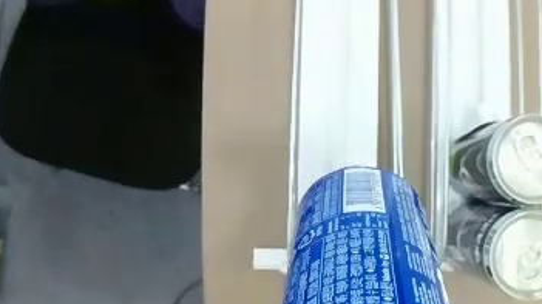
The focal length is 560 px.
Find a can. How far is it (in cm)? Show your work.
Pixel: (518, 161)
Edge pixels: (513, 119), (513, 204)
Size in pixels = 204 - 119 = 85 px
True size ≈ 5.1 cm
Distance from the camera = focal length × true size / size in pixels = 560 × 5.1 / 85 = 33.6 cm
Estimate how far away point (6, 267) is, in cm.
133.3
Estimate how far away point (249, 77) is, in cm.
45.9
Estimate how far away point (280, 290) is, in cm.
46.6
